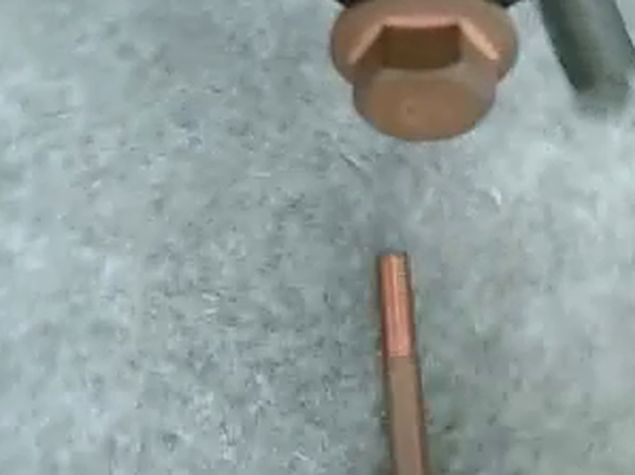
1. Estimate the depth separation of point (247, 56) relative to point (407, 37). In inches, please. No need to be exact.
6
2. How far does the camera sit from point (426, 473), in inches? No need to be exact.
10
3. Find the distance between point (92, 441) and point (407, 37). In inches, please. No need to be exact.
7
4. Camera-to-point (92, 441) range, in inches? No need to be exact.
10
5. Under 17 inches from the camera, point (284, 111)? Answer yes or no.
Yes
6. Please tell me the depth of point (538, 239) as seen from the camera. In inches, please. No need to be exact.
10
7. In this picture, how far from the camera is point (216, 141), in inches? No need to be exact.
10
